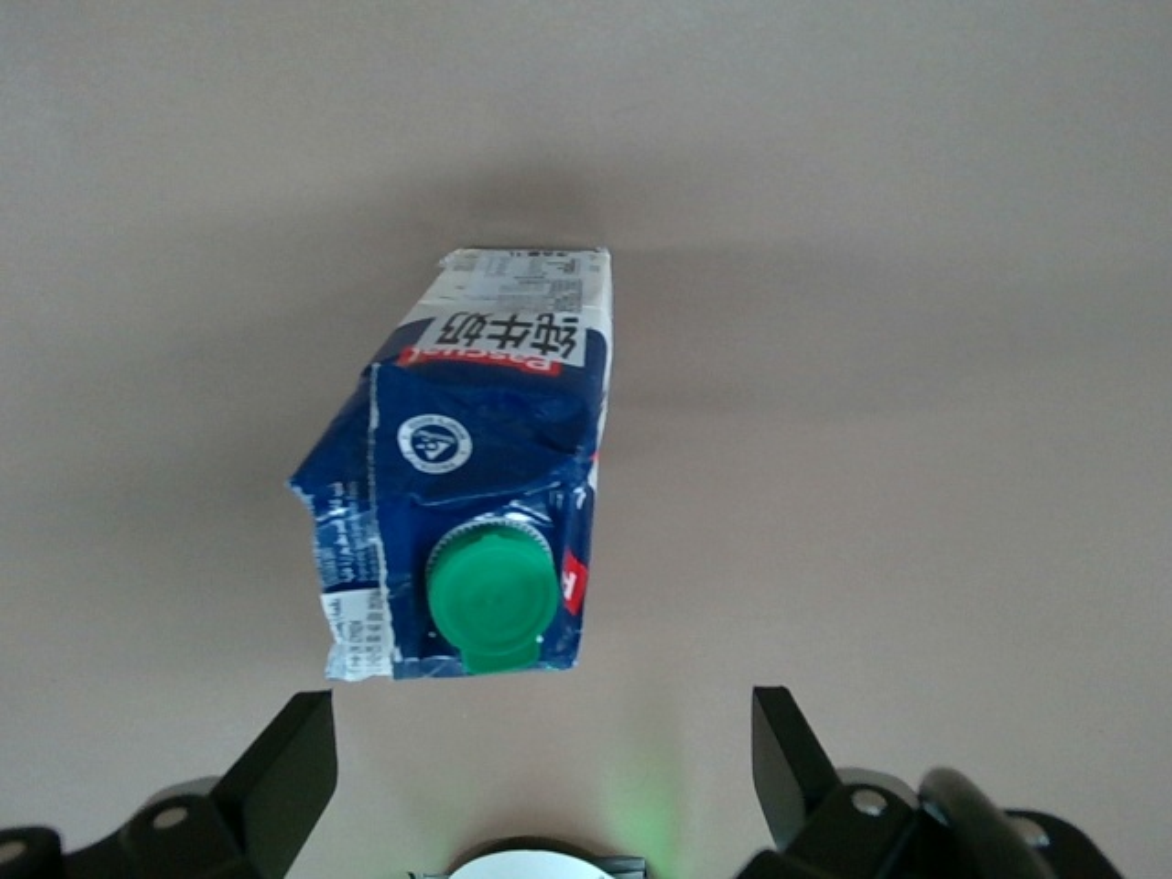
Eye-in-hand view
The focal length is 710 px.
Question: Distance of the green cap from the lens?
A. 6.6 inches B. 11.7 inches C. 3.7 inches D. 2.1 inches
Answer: A

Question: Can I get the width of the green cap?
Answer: 1.2 inches

